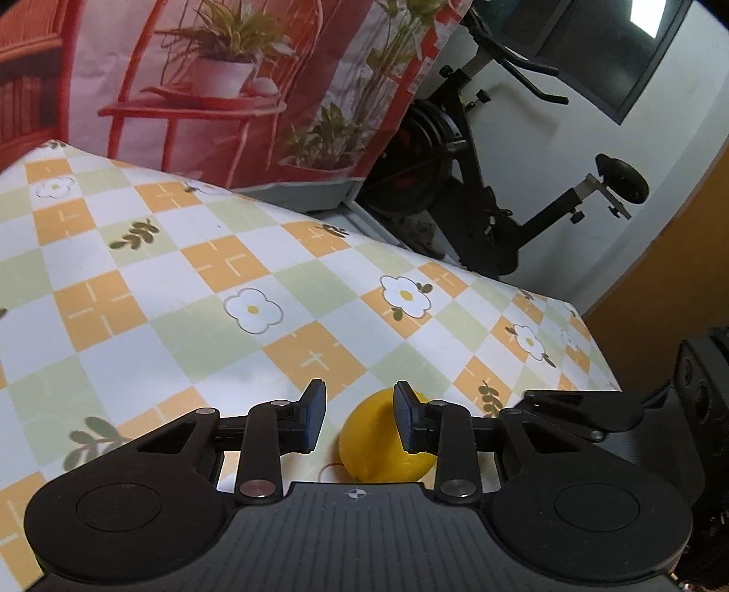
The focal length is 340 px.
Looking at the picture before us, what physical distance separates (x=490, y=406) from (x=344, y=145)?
0.941m

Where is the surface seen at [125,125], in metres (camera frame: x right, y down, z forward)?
(-0.432, -0.337, 0.456)

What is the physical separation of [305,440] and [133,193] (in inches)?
11.32

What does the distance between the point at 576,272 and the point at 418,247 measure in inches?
26.57

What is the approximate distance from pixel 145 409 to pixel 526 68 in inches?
43.07

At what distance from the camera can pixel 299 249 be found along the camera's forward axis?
30.5 cm

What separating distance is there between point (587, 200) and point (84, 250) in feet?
4.756

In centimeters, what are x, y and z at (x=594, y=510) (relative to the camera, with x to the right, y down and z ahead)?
(4.5, 3.9, 4.5)

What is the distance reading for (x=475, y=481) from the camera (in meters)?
0.061

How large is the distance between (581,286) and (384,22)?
119.8 centimetres

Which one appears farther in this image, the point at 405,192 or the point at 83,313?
the point at 405,192

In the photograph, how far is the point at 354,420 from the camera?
0.561 ft

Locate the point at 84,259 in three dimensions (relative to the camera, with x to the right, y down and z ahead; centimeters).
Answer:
(-20.0, -3.5, 18.8)

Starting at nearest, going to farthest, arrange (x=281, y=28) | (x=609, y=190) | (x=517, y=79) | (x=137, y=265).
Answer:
(x=137, y=265)
(x=281, y=28)
(x=609, y=190)
(x=517, y=79)

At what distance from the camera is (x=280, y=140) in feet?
2.600

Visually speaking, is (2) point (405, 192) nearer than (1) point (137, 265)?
No

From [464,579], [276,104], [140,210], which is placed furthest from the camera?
[276,104]

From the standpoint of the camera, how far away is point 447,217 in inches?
47.48

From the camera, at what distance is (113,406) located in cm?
14.4

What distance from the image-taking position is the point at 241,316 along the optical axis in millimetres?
226

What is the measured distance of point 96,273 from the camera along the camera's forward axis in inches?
7.37

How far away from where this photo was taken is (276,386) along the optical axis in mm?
203

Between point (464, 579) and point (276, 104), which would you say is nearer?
point (464, 579)
